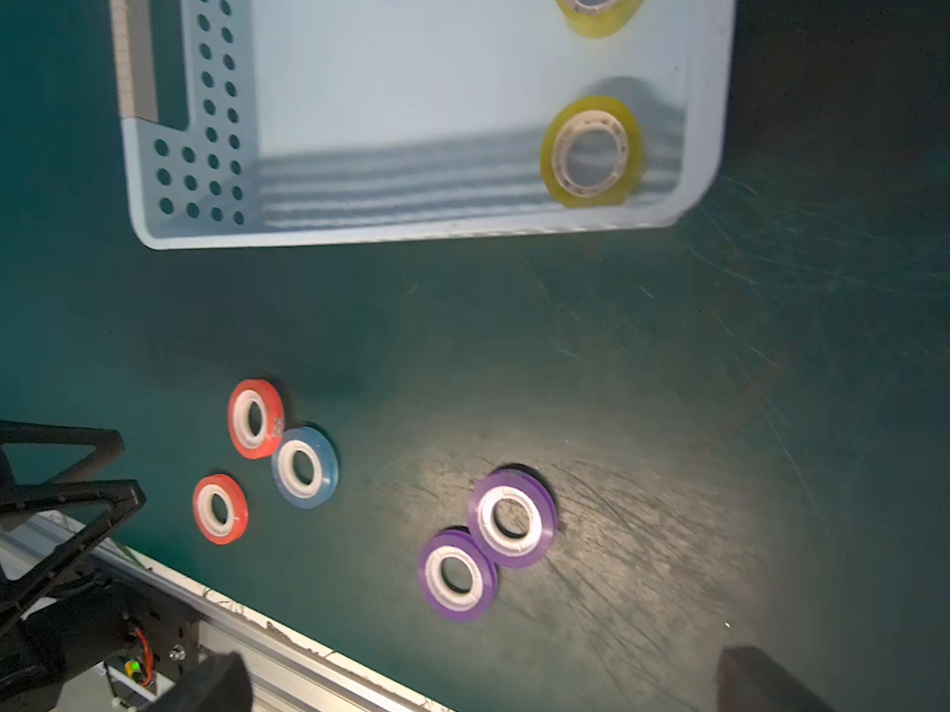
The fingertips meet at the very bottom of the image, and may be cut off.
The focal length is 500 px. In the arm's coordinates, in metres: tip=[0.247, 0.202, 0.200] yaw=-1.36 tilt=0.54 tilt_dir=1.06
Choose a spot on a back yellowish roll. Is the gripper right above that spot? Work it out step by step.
Back yellowish roll: pixel (599, 114)
Where the gripper would land: (621, 473)
Offset right in the image ≈ -0.012 m
Offset up in the image ≈ 0.162 m
Image right, in the arm's axes = (cos(yaw), sin(yaw)) = (cos(-1.36), sin(-1.36)) = (0.209, -0.978)
Image up, in the arm's axes = (-sin(yaw), cos(yaw)) = (0.978, 0.209)
Move = offset right × image right + offset up × image up = -0.012 × (0.209, -0.978) + 0.162 × (0.978, 0.209) = (0.156, 0.046) m
Goal = tip + move = (0.247, 0.202) + (0.156, 0.046) = (0.403, 0.248) m
Distance to move = √(0.156² + 0.046²) = 0.163 m
Lined up (within 0.02 m)? 0.163 ≥ 0.02, so no
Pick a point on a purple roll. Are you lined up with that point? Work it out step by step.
Purple roll: pixel (509, 485)
Where the gripper would land: (621, 473)
Offset right in the image ≈ -0.061 m
Offset up in the image ≈ -0.012 m
Image right, in the arm's axes = (cos(yaw), sin(yaw)) = (cos(-1.36), sin(-1.36)) = (0.209, -0.978)
Image up, in the arm's axes = (-sin(yaw), cos(yaw)) = (0.978, 0.209)
Move = offset right × image right + offset up × image up = -0.061 × (0.209, -0.978) + (-0.012) × (0.978, 0.209) = (-0.024, 0.057) m
Goal = tip + move = (0.247, 0.202) + (-0.024, 0.057) = (0.223, 0.259) m
Distance to move = √((-0.024)² + 0.057²) = 0.062 m
Lined up (within 0.02 m)? 0.062 ≥ 0.02, so no
